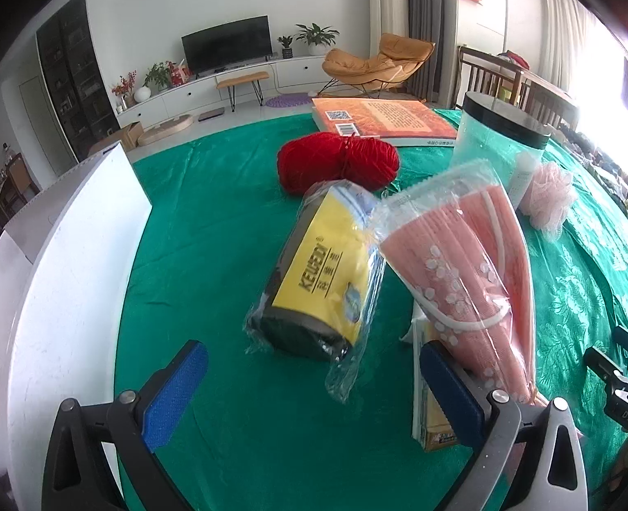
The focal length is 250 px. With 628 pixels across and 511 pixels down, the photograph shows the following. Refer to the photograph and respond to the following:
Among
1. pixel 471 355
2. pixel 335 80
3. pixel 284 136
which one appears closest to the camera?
pixel 471 355

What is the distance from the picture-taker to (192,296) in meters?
0.180

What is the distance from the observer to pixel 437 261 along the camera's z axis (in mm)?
83

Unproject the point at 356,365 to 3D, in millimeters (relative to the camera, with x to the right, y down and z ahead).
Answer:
(26, 66, 141)

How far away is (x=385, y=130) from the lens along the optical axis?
29.6 cm

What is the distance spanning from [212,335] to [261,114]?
6.909ft

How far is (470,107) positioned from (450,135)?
178 millimetres

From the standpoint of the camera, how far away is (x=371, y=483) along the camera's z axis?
94mm

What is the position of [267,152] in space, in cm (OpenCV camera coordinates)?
(-6.2, -13.8, 31.4)

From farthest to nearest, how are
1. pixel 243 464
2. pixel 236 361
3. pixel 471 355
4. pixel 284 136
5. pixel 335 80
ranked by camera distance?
pixel 335 80 > pixel 284 136 > pixel 236 361 > pixel 243 464 > pixel 471 355

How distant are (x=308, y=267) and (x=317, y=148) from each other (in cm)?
13.2

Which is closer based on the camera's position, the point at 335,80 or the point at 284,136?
the point at 284,136

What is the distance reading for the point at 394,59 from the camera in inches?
60.46

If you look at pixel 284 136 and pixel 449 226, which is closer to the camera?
pixel 449 226

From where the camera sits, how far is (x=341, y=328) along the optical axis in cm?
11.0

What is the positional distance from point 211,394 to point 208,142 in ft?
1.224

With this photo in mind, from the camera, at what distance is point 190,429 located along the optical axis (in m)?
0.116

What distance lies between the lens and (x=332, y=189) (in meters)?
0.162

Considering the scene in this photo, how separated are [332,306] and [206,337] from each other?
0.101 metres

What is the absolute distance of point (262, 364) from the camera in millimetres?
145

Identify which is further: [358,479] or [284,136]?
[284,136]

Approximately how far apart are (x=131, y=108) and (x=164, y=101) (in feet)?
1.333

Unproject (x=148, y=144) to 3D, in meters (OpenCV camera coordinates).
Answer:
(-1.556, -1.078, 1.848)
